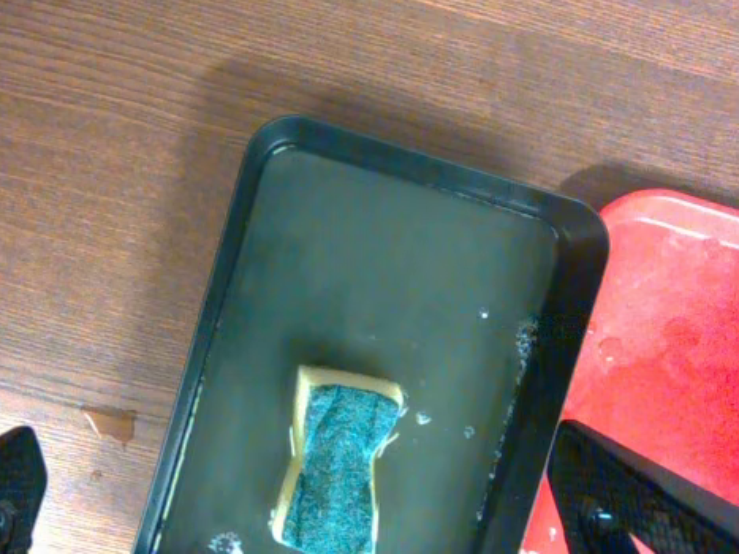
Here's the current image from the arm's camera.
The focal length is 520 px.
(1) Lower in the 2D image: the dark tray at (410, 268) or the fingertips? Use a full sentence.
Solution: The fingertips are lower in the 2D image.
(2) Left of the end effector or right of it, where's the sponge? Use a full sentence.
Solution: Measured against the claw, the sponge lies right.
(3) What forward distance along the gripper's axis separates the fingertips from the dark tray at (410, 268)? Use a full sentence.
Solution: Projected onto the approach axis, the distance from the fingertips to the dark tray comes to 7.5 inches.
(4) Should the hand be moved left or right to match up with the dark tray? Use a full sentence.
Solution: From the hand's current position, the dark tray is to the right.
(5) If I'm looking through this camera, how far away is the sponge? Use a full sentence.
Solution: The depth at the sponge is 10.4 inches.
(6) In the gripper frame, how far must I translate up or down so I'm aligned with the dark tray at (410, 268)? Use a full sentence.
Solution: In the end effector's frame, the vertical correction needed to align with the dark tray at (410, 268) is 2.2 inches down.
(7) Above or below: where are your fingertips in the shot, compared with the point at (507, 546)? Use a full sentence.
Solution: In the shot, the fingertips are above the point at (507, 546).
